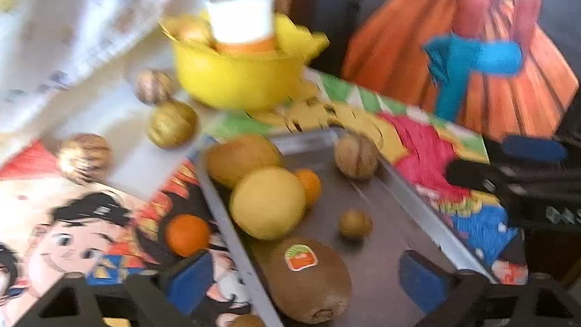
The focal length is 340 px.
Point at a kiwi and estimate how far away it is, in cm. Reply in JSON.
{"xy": [309, 283], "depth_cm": 20.4}
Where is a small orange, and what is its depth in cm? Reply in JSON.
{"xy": [187, 233], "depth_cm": 23.9}
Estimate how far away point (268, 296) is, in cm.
22.9
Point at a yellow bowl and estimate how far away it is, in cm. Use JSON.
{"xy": [256, 82], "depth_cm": 38.6}
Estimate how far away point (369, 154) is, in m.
0.352
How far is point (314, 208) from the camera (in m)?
0.321
